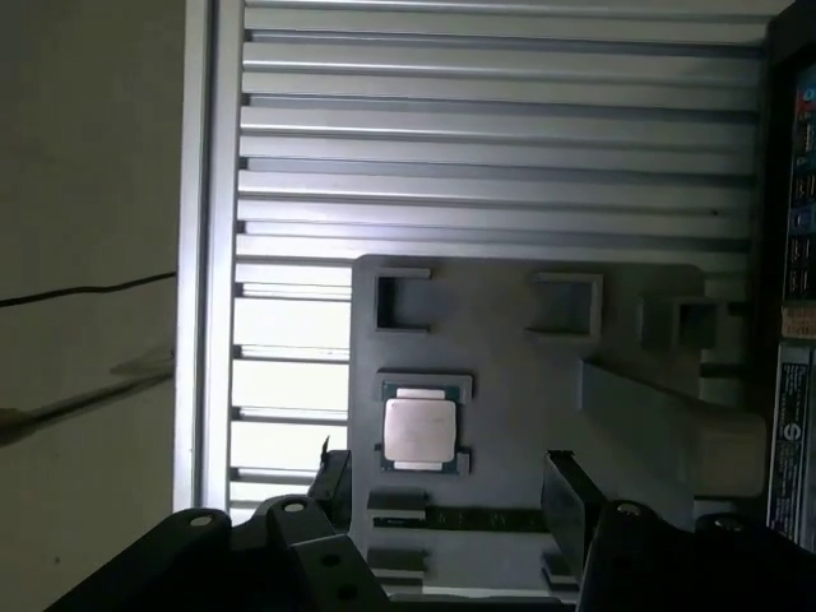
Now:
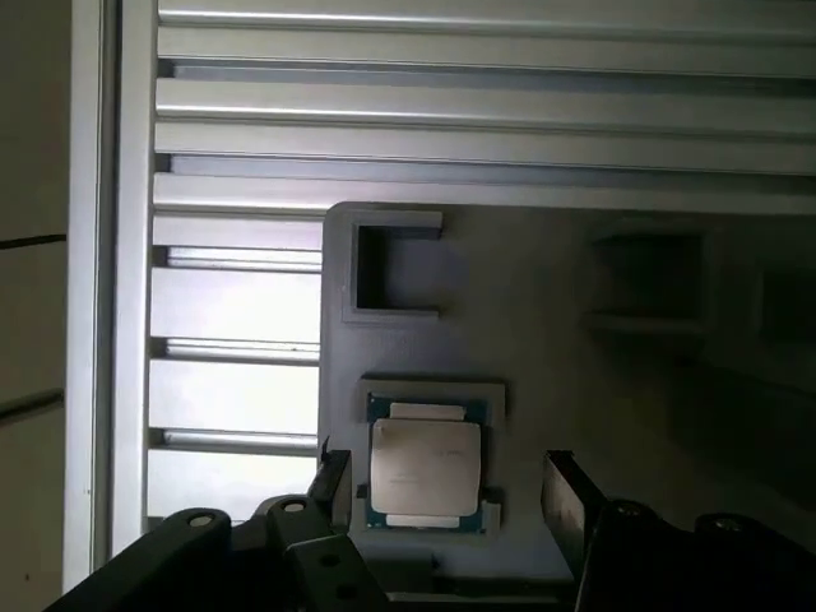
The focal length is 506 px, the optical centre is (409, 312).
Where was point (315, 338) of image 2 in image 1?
[346, 345]
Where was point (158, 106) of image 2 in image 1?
[240, 188]
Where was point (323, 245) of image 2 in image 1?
[352, 282]
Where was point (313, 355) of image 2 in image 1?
[345, 356]
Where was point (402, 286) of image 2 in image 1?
[405, 309]
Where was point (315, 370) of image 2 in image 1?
[346, 367]
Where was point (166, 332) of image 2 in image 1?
[244, 341]
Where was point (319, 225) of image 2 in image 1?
[349, 269]
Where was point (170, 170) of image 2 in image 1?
[247, 231]
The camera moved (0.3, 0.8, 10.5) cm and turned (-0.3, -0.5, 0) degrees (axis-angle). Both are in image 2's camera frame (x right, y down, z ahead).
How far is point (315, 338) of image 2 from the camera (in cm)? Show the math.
In image 1: (346, 345)
Lens distortion: small
With the camera's turn undone = (346, 345) rotated by (0.3, 0.5, 0) degrees = (350, 342)
Shift in x = 350 - 315 = 35 px
Pixels from centre = 350 - 409 = -59 px
Depth = (focal length * move right - pixels from centre * move ahead) / shift = (506 * 0.3 - (-59) * 10.5) / 35 = (151.8 - (-619.5)) / 35 = 771.3 / 35 = 22.0 cm
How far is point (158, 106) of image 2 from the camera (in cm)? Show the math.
In image 1: (240, 188)
Lens distortion: small
With the camera's turn undone = (240, 188) rotated by (0.3, 0.5, 0) degrees = (245, 186)
Shift in x = 245 - 158 = 87 px
Pixels from centre = 245 - 409 = -164 px
Depth = (focal length * move right - pixels from centre * move ahead) / shift = (506 * 0.3 - (-164) * 10.5) / 87 = (151.8 - (-1722)) / 87 = 1873.8 / 87 = 21.5 cm
